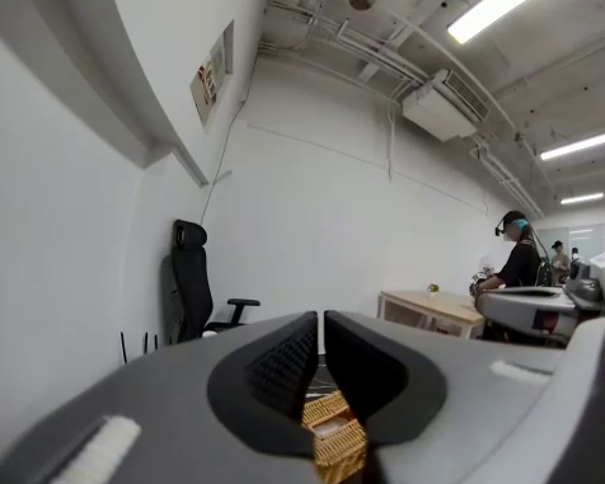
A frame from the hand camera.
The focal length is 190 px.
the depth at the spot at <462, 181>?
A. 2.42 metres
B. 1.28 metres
A
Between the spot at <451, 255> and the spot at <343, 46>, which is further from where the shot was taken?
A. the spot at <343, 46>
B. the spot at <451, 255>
B
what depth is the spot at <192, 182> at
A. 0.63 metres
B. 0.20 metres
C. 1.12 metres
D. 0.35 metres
C
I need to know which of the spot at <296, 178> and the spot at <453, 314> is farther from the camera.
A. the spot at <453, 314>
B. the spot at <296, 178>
B
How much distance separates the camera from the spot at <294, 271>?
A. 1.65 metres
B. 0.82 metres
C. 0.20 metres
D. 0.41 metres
A
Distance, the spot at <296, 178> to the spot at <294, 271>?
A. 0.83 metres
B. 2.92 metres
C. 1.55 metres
A
